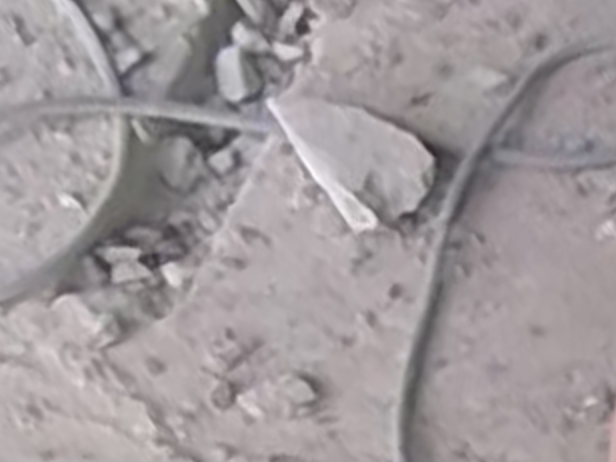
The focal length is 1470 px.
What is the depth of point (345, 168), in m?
0.67
